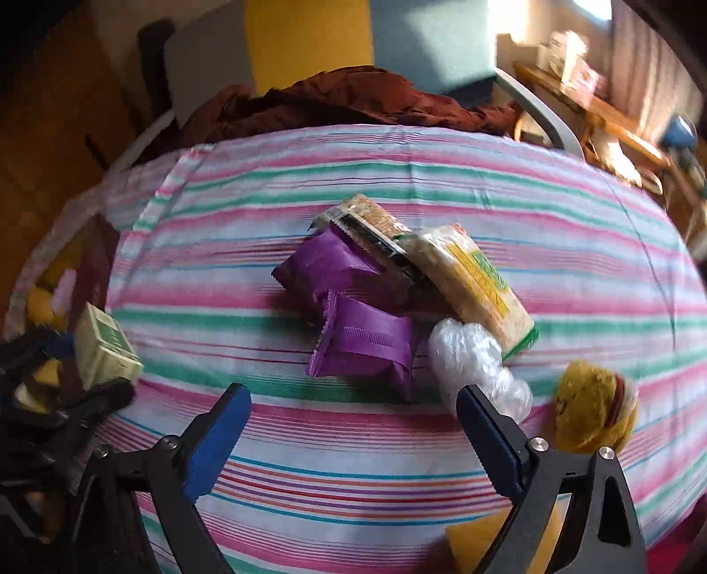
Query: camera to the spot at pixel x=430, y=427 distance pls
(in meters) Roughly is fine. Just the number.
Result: 0.15
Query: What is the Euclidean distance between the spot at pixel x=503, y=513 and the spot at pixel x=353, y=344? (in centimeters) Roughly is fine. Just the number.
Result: 14
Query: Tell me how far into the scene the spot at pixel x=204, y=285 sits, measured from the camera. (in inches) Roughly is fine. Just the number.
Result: 8
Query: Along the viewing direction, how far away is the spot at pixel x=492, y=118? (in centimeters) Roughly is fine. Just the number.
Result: 36
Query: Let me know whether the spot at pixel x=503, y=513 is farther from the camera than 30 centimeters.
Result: no
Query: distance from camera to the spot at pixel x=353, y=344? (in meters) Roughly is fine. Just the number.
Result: 0.15
